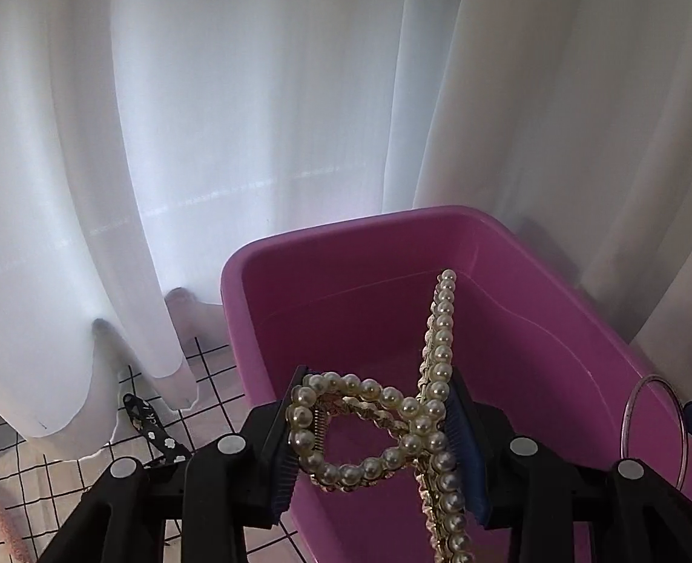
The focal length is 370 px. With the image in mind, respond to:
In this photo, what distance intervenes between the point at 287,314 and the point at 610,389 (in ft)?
0.91

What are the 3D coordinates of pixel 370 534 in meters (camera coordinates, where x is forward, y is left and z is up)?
(0.281, -0.018, -0.229)

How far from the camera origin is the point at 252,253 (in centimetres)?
26.7

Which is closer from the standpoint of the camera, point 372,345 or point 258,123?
point 258,123

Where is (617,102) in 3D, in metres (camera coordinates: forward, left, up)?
(0.227, -0.228, 0.155)

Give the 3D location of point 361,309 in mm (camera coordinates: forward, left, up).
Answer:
(359, -15, -27)

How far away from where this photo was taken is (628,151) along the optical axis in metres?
0.23

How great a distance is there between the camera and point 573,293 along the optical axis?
262 millimetres

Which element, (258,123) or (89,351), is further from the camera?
(89,351)

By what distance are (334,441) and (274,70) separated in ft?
1.11

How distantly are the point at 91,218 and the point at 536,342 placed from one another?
0.36m

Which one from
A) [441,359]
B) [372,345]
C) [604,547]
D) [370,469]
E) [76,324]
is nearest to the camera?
[604,547]

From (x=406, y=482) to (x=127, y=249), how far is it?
0.32m

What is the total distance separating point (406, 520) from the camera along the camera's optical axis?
291 mm

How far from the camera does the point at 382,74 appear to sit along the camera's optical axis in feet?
0.83

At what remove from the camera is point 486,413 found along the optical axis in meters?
0.09

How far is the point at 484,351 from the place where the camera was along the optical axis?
0.37m

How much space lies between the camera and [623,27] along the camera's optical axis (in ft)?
0.62

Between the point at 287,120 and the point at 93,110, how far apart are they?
146mm

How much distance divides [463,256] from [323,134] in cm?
18.3

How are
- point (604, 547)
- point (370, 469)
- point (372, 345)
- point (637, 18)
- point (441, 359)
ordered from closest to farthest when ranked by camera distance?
point (604, 547) < point (370, 469) < point (441, 359) < point (637, 18) < point (372, 345)

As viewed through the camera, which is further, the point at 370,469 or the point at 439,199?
the point at 439,199

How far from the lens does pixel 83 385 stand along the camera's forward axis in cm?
28.1
